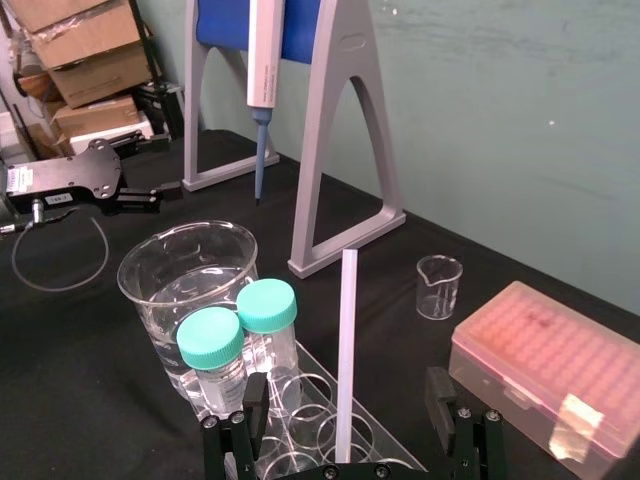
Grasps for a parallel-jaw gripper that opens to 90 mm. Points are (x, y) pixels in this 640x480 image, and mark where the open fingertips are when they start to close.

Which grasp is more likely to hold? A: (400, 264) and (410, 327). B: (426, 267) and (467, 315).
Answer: B

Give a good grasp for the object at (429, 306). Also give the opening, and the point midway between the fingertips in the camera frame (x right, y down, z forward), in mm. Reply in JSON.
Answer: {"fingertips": [[403, 287], [469, 298]], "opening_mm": 60, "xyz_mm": [105, 44, 368]}

